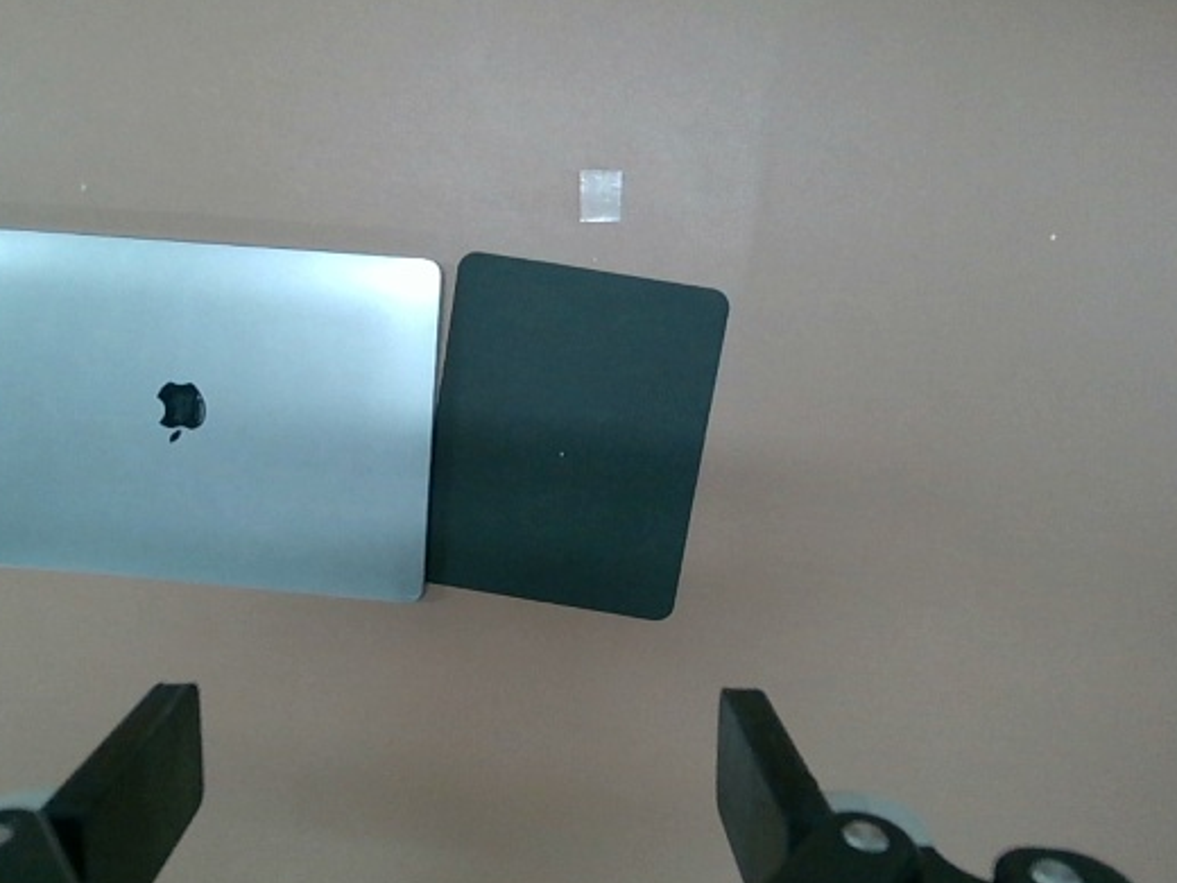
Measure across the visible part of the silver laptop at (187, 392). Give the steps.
True size ≈ 20.8 cm
Edges: (174, 577), (198, 245)
Size in the image = √((198 − 174)² + (577 − 245)²) = 333 px
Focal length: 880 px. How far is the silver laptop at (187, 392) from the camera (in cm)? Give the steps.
Distance = focal length × true size ÷ size in the image = 880 × 20.8 ÷ 333 = 55.0 cm
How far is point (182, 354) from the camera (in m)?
0.530
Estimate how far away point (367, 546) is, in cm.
53.9
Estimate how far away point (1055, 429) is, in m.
0.522
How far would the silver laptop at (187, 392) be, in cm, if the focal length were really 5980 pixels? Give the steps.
Distance = focal length × true size ÷ size in the image = 5980 × 20.8 ÷ 333 = 373.5 cm
